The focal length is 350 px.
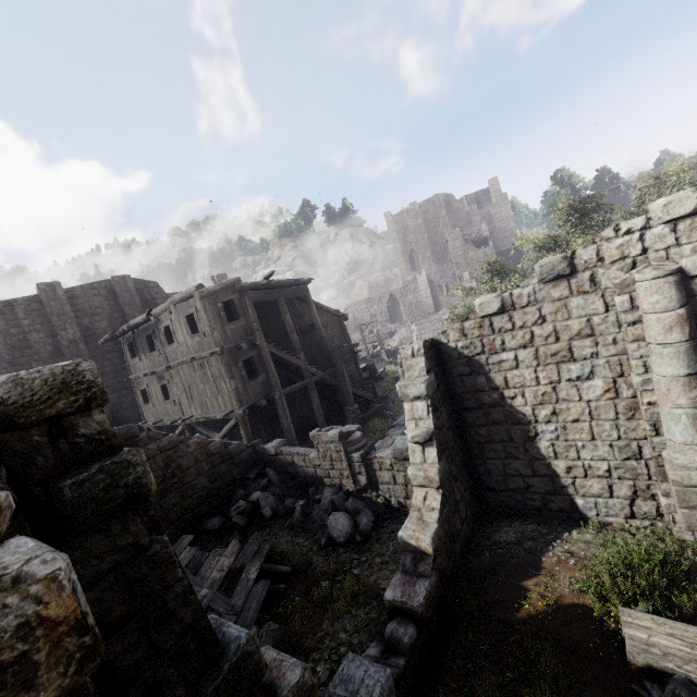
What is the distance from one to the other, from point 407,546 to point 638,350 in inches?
242

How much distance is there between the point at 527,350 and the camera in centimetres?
825

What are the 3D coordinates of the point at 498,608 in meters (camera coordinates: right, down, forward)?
(2.93, 5.08, 6.82)

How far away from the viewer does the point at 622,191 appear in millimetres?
71750

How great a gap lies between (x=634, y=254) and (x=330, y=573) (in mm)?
10177

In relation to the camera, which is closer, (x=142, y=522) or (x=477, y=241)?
(x=142, y=522)

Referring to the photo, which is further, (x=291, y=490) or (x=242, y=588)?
(x=291, y=490)

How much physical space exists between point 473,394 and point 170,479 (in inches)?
413

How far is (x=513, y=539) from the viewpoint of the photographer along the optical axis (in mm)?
8539

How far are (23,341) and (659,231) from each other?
31404mm

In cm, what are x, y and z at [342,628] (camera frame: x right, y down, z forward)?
(-13, 596, 740)

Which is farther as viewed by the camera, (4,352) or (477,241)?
(477,241)

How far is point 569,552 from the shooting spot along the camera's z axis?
25.1 feet

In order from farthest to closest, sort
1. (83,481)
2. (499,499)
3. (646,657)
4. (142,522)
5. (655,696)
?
1. (499,499)
2. (646,657)
3. (655,696)
4. (142,522)
5. (83,481)

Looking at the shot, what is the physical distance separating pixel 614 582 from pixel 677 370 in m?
4.16

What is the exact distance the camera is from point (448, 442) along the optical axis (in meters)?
8.88

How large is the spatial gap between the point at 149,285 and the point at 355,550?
26474 millimetres

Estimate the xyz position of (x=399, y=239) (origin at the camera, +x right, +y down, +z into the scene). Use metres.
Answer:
(9.43, -20.37, 64.88)

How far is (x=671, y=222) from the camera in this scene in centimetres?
642

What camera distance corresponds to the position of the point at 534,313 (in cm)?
799

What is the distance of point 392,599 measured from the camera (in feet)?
21.9

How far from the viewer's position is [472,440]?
9.55m

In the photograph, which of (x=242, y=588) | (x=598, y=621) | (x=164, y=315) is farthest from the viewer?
(x=164, y=315)
